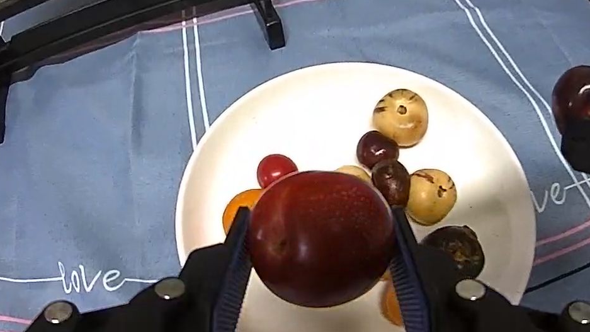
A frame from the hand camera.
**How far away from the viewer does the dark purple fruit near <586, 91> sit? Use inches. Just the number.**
3.8

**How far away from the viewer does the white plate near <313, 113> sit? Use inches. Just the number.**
12.6

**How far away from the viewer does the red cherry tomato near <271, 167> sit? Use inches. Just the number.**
10.7

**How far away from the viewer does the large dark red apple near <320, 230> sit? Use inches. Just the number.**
3.6

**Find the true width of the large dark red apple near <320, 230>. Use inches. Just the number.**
1.5

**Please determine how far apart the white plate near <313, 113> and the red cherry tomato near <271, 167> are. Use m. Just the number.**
0.069

